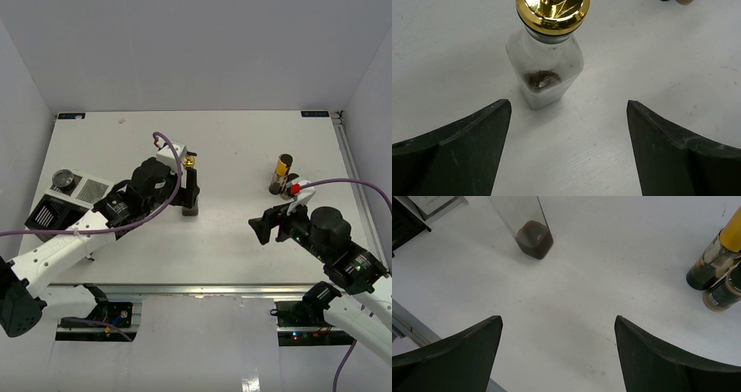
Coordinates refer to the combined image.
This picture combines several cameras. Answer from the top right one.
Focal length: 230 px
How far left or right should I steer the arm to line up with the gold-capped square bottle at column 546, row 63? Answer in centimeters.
left by 1.5 centimeters
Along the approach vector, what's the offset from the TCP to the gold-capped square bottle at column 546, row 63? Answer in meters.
0.028 meters
